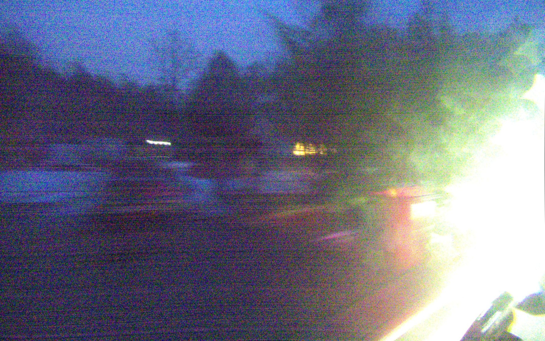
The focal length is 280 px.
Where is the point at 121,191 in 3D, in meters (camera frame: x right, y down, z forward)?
(-2.77, 0.43, 5.32)

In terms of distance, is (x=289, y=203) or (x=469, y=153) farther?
(x=469, y=153)

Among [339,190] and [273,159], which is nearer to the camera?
[273,159]

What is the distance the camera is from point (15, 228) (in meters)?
5.32

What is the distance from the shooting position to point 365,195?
9001 millimetres

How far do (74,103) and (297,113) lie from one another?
46271mm

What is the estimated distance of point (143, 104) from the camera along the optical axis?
61608 millimetres

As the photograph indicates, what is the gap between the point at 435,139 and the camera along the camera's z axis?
11508 millimetres

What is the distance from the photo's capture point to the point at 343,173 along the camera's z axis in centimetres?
844

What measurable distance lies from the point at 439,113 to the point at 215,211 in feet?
32.5

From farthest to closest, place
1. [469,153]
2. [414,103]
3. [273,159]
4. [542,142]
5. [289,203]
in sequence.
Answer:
1. [542,142]
2. [469,153]
3. [414,103]
4. [289,203]
5. [273,159]

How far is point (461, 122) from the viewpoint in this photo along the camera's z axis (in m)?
11.5

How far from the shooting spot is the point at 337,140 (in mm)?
8062

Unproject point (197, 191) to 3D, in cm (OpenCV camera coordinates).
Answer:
(-270, 91, 1072)

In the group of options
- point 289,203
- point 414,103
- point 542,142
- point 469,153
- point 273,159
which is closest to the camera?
point 273,159

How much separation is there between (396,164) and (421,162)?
1.93m

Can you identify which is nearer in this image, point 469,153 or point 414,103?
point 414,103

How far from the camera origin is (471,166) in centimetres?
1560

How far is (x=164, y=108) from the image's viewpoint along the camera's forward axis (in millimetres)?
54702

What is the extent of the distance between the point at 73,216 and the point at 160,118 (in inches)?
2047

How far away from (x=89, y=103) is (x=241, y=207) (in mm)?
48462

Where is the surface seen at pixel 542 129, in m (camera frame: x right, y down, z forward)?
(24.18, -3.23, 24.94)

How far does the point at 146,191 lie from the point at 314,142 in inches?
167
